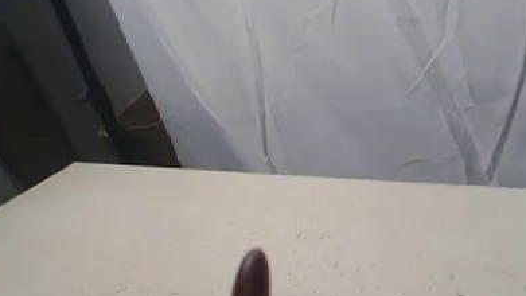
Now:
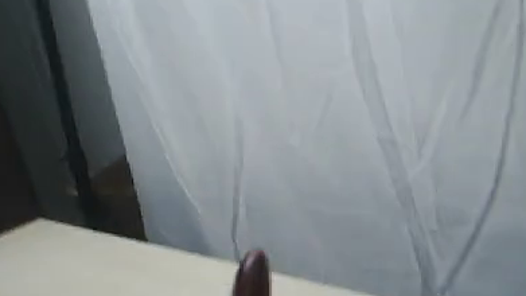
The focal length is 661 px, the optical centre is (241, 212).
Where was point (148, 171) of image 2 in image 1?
[170, 98]
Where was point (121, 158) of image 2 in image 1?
[144, 93]
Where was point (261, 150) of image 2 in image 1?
[278, 54]
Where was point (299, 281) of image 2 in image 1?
[332, 181]
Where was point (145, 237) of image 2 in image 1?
[178, 163]
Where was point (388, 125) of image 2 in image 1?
[405, 2]
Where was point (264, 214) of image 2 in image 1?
[291, 122]
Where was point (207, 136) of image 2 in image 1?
[222, 50]
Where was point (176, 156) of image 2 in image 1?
[195, 77]
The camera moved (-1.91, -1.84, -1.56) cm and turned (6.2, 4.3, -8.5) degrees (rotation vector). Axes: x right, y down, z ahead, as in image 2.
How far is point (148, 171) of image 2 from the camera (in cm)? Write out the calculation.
In image 1: (170, 98)
Lens distortion: small
Corrected for the turn = (170, 98) rotated by (-6.2, -4.3, 8.5) degrees = (133, 157)
Shift in x = 133 - 148 = -15 px
Pixels from centre = 133 - 241 = -108 px
Depth = (focal length * move right - pixels from centre * move ahead) / shift = (661 * (-1.91) - (-108) * (-1.56)) / (-15) = (-1262.51 - 168.48) / (-15) = -1430.99 / (-15) = 95.4 cm
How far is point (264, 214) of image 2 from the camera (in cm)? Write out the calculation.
In image 1: (291, 122)
Lens distortion: small
Corrected for the turn = (291, 122) rotated by (-6.2, -4.3, 8.5) degrees = (249, 199)
Shift in x = 249 - 264 = -15 px
Pixels from centre = 249 - 241 = 8 px
Depth = (focal length * move right - pixels from centre * move ahead) / shift = (661 * (-1.91) - 8 * (-1.56)) / (-15) = (-1262.51 - (-12.48)) / (-15) = -1250.03 / (-15) = 83.3 cm
